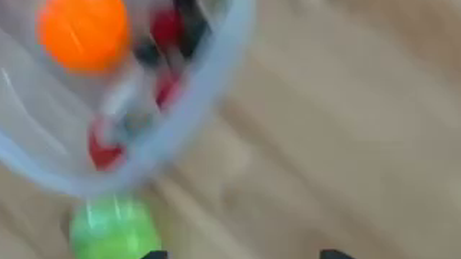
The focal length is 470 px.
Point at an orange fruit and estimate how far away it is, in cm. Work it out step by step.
Position in the image: (82, 16)
Edges: (36, 23), (128, 23)
Size in pixels = 128 − 36 = 92 px
Actual size ≈ 5.2 cm
Depth = focal length × actual size / size in pixels = 470 × 5.2 / 92 = 26.6 cm
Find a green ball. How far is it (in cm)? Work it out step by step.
Position in the image: (114, 232)
Edges: (75, 256), (148, 209)
Size in pixels = √((148 − 75)² + (256 − 209)²) = 87 px
Actual size ≈ 4.5 cm
Depth = focal length × actual size / size in pixels = 470 × 4.5 / 87 = 24.3 cm
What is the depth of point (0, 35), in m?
0.32
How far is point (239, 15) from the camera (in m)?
0.27
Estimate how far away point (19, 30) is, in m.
0.32
